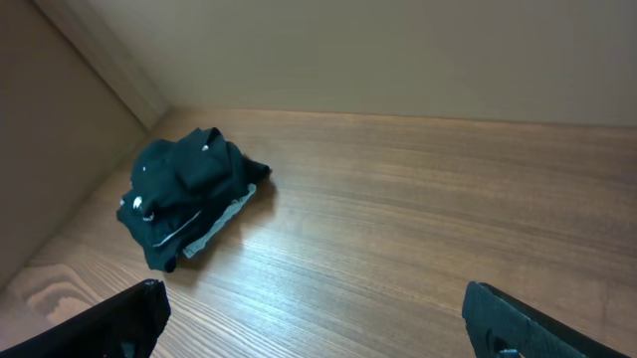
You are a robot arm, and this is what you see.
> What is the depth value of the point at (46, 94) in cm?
79.6cm.
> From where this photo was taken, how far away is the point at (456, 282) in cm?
45.7cm.
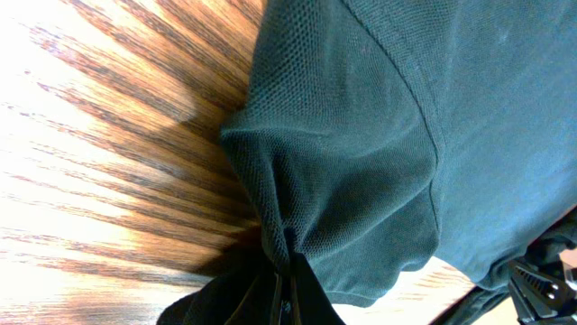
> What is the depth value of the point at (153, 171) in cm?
8.3cm.
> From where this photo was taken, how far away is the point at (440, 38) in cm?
10.4cm.
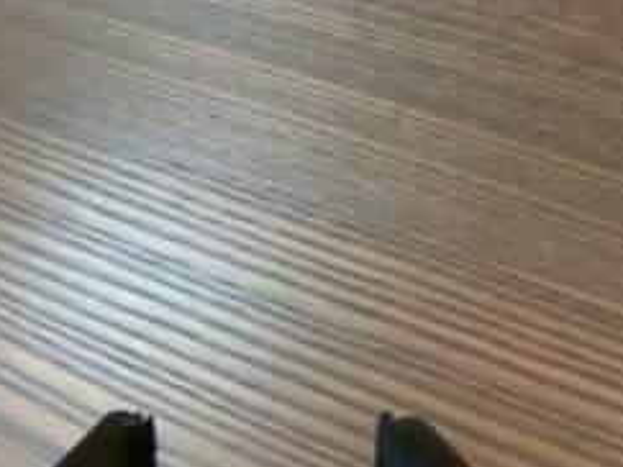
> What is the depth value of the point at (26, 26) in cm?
27.8cm.
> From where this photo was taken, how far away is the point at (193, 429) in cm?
31.0cm.
